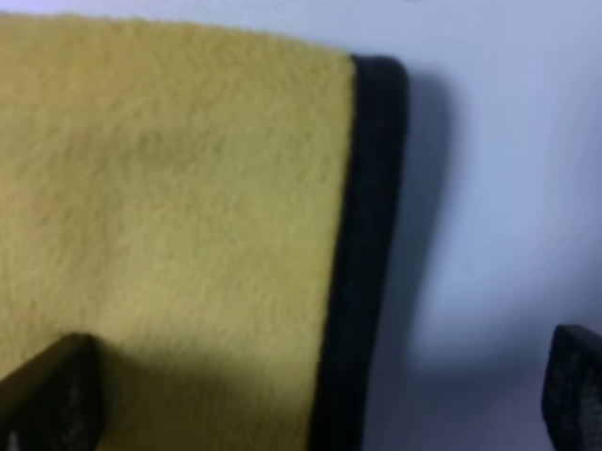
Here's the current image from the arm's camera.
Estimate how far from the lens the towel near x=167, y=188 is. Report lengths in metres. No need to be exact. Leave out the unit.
0.10
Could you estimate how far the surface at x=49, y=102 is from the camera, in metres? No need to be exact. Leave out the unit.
0.10
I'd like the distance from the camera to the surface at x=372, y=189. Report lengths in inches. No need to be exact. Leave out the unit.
4
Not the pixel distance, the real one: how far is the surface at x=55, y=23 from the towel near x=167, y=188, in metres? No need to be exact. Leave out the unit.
0.03
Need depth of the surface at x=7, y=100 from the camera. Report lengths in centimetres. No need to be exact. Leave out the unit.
10
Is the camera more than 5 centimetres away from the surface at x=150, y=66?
yes
